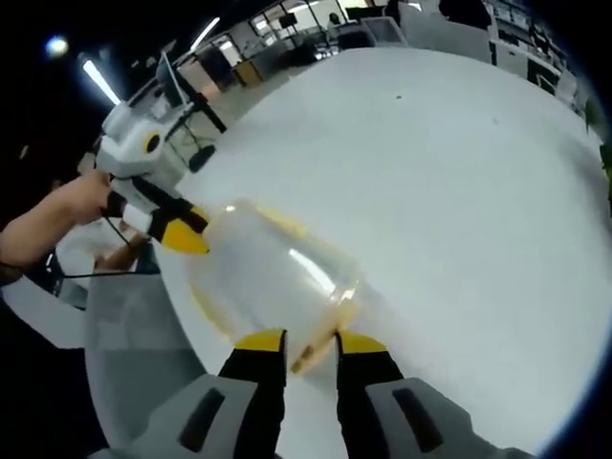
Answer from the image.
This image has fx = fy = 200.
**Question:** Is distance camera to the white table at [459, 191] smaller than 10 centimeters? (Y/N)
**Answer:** N

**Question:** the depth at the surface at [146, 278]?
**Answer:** 32.5 centimeters

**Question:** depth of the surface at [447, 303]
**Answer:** 15.4 centimeters

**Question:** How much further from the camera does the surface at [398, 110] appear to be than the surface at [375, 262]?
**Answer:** 10.4 centimeters

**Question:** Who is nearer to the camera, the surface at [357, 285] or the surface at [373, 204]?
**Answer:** the surface at [357, 285]

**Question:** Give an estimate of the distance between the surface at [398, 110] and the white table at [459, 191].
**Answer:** 21.7 centimeters

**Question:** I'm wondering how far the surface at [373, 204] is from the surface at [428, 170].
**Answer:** 9.5 centimeters

